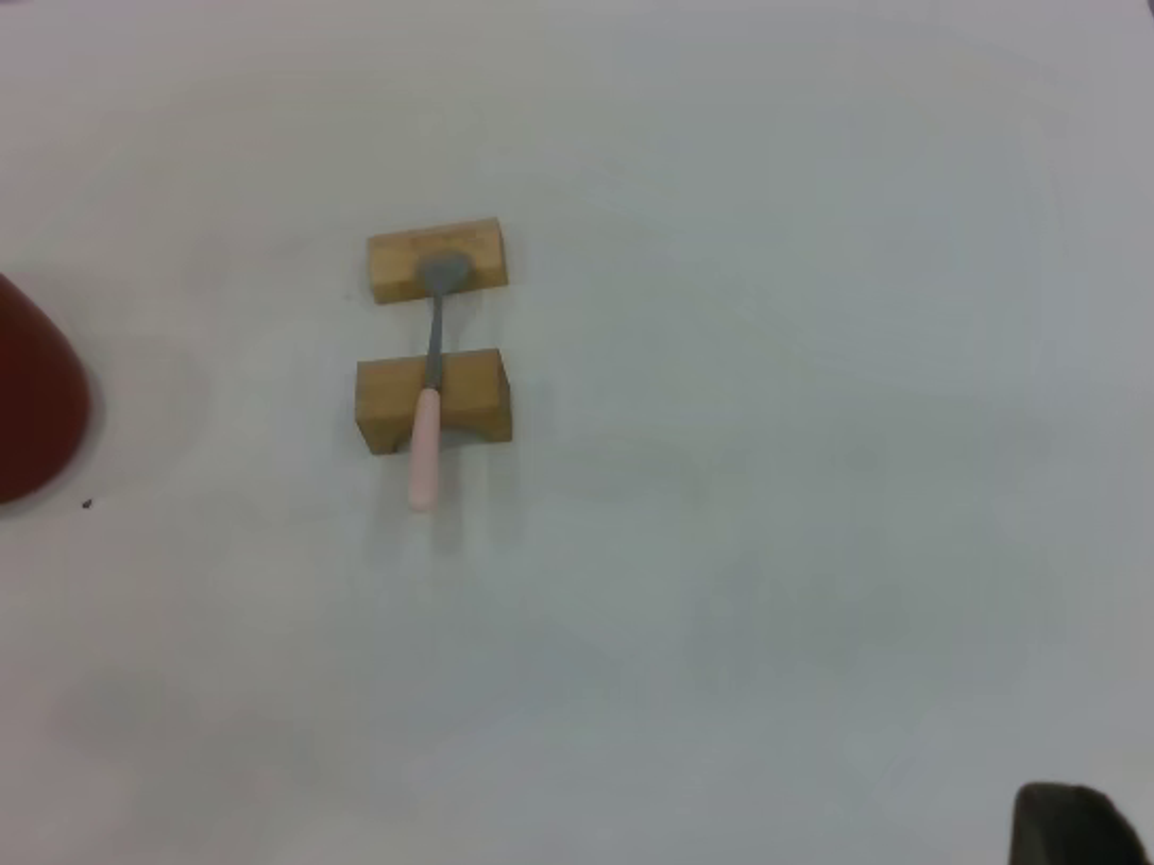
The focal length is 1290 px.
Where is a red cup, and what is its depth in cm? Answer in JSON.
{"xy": [45, 387], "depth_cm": 50.1}
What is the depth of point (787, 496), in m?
0.498
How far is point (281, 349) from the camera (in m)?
0.550
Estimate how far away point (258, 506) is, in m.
0.512
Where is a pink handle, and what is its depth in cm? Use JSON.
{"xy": [421, 489], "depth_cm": 48.5}
